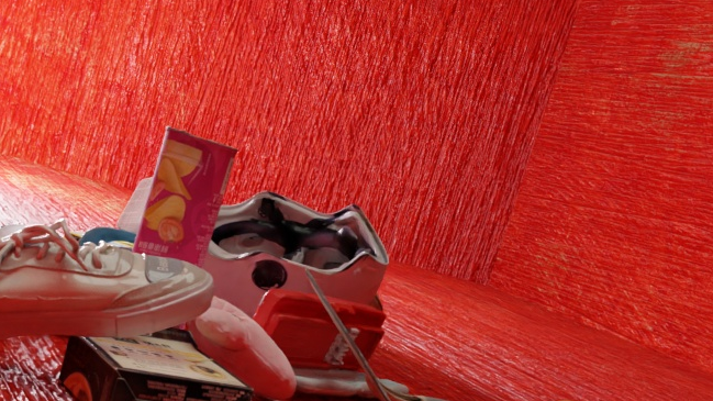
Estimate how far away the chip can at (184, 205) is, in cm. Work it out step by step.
Opposite edges: (201, 138), (166, 258)
True size across the line of sight ~ 11.6 cm
Size in pixels = sqrt((201 - 166)**2 + (258 - 138)**2) = 125 px
Focal length ~ 1010 px
Depth = focal length * true size / size in pixels = 1010 * 11.6 / 125 = 93.7 cm
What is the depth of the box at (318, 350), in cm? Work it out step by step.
Opposite edges: (253, 317), (384, 317)
True size across the line of sight ~ 13.4 cm
Size in pixels = 384 - 253 = 131 px
Depth = focal length * true size / size in pixels = 1010 * 13.4 / 131 = 103.3 cm
